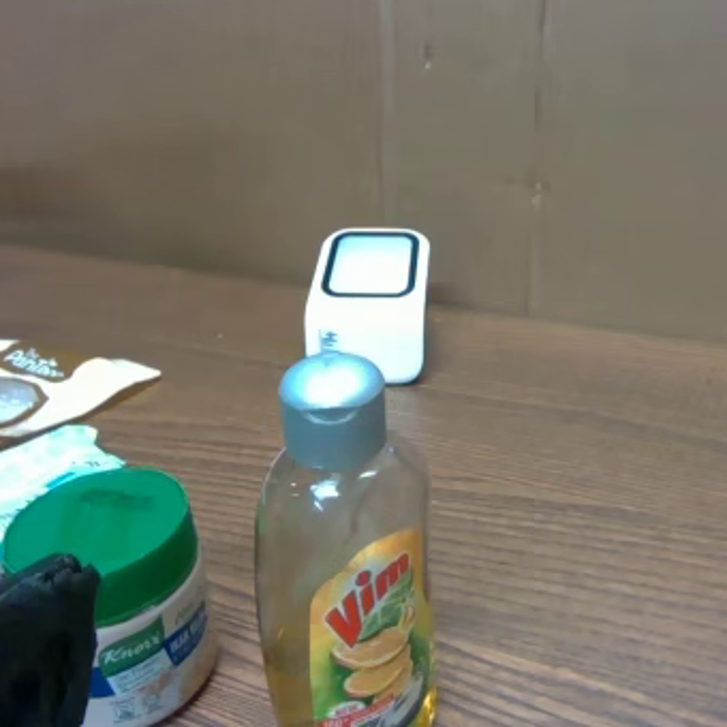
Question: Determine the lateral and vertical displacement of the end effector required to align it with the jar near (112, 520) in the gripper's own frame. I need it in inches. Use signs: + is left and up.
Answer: (5.2, -4.0)

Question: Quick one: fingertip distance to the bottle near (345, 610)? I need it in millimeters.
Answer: 133

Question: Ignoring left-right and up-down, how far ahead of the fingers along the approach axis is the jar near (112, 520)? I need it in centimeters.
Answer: 13.7

